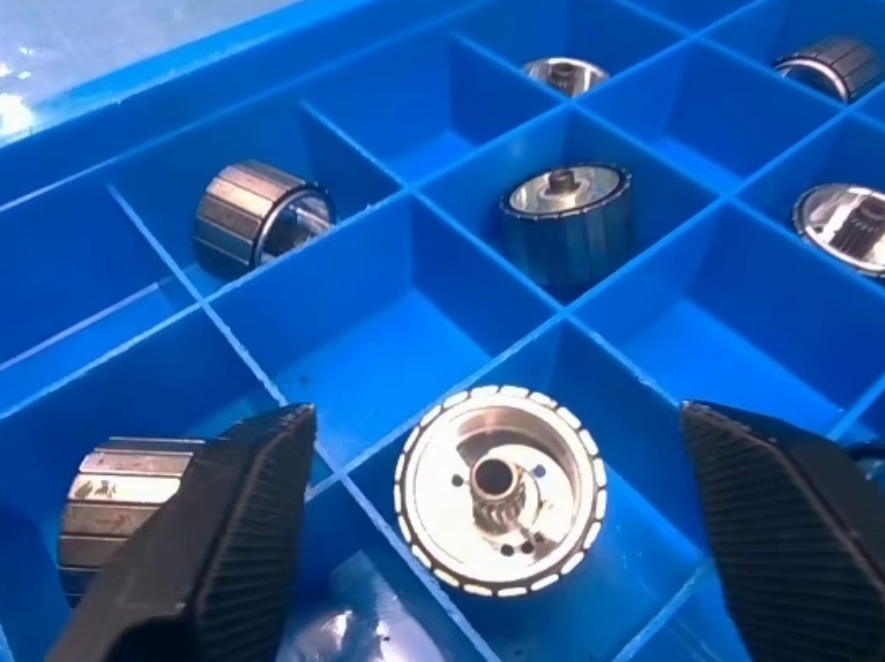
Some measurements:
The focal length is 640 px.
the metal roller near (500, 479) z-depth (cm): 12
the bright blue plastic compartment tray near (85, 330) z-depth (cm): 17
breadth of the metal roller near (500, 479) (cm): 4
